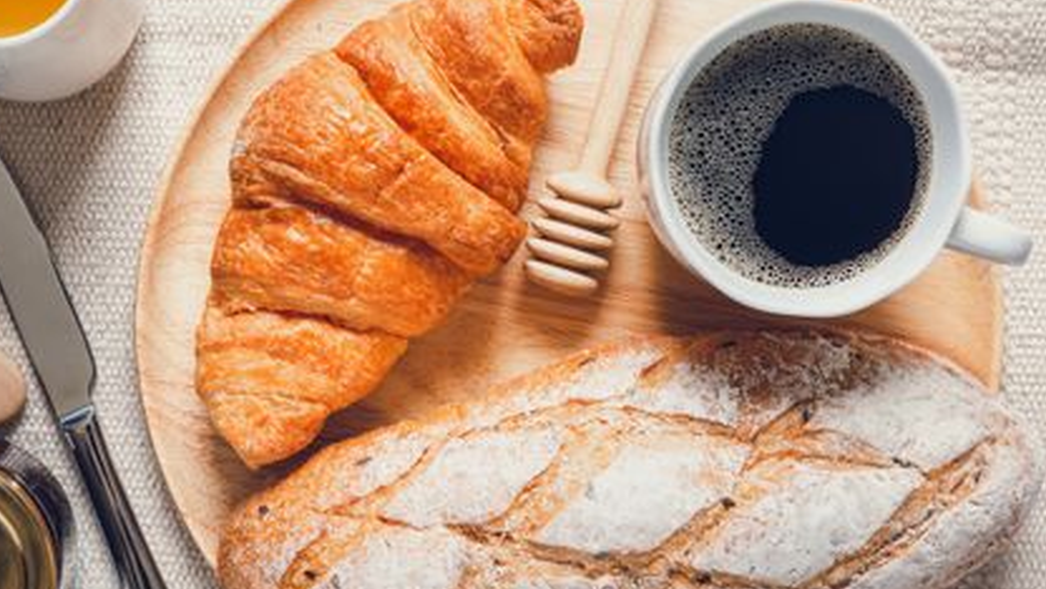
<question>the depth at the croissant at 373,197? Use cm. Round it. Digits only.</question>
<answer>57</answer>
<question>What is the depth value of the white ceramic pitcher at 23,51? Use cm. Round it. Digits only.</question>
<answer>57</answer>
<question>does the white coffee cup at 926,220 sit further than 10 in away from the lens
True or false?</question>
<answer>True.</answer>
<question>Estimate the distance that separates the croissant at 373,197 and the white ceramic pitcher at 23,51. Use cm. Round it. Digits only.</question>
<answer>10</answer>
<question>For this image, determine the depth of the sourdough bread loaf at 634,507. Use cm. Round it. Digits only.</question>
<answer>57</answer>
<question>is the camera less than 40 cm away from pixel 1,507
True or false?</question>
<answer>False.</answer>
